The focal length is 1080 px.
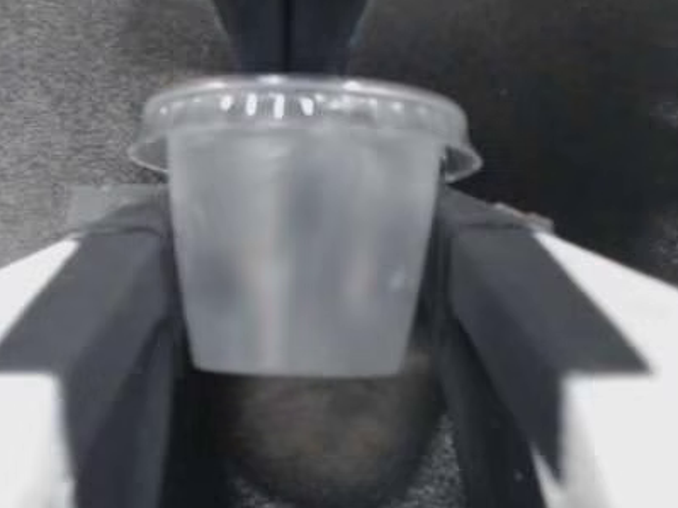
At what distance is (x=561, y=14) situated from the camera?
0.164 meters

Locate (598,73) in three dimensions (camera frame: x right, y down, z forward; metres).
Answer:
(0.038, -0.026, 0.158)

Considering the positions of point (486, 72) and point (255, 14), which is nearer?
point (255, 14)

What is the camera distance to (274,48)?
0.385ft

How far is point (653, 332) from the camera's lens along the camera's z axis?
0.253 ft

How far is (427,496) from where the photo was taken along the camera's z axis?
135 mm

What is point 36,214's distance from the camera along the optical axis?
0.152 m

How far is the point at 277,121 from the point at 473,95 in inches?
2.72

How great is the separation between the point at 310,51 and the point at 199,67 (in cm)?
4.3

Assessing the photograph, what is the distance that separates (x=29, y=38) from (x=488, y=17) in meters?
0.070

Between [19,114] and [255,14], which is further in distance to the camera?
[19,114]

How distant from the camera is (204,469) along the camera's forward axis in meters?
0.139

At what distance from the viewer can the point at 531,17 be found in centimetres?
16.4

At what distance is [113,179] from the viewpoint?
0.152m

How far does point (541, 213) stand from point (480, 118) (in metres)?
0.018

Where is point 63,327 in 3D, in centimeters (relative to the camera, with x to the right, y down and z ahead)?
(-2.0, 0.5, 7.9)

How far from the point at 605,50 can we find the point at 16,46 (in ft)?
0.292

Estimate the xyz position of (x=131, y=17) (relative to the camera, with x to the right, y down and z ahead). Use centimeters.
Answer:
(-3.2, -3.6, 16.4)

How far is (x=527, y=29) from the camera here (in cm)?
16.3
